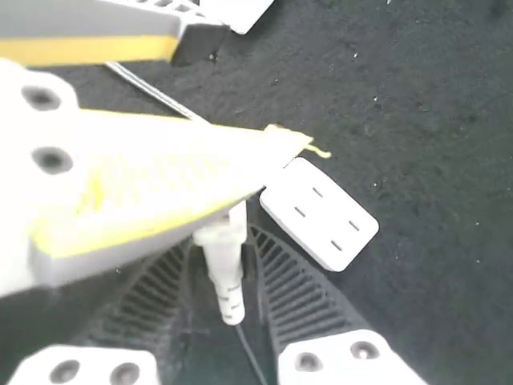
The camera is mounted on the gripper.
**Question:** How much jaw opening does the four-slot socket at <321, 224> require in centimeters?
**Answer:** 3.1 cm

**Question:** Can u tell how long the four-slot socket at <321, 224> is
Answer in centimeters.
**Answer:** 4.6 cm

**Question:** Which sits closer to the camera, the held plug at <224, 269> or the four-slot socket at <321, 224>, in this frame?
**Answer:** The held plug

